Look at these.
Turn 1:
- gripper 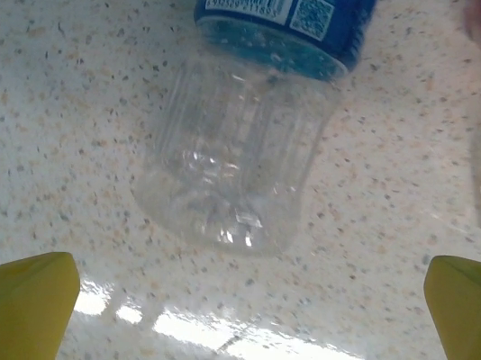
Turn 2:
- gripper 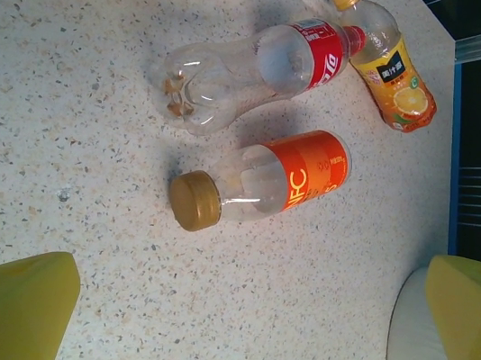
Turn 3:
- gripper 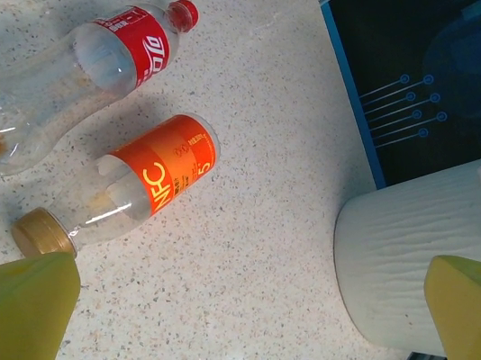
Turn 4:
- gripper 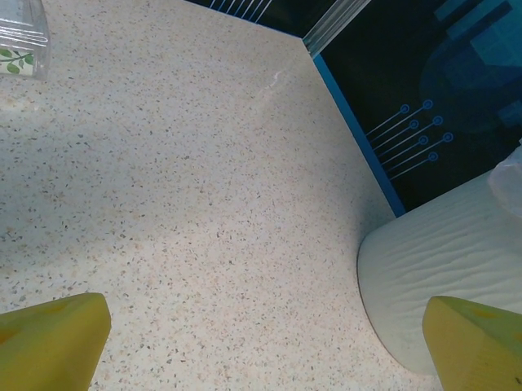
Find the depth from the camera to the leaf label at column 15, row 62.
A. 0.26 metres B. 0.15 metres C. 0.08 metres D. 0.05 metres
A.
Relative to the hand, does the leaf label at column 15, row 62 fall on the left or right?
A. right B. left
B.
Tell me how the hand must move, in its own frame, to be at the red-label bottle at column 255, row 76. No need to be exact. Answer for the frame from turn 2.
right by 0.00 metres / up by 0.00 metres / forward by 0.18 metres
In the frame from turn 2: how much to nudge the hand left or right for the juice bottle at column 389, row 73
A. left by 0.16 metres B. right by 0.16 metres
B.
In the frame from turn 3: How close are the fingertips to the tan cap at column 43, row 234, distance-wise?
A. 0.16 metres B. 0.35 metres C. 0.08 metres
A.
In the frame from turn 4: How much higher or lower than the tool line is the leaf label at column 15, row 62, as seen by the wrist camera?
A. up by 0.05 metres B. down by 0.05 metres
A.
